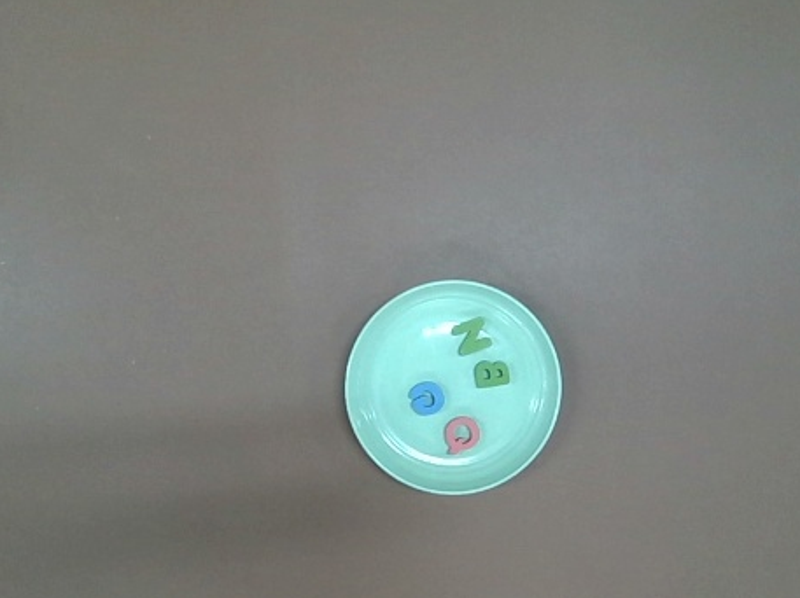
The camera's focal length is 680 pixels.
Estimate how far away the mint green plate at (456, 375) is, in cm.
62.0
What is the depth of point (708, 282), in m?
0.630
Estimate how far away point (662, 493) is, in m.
0.649
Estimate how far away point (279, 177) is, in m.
0.627
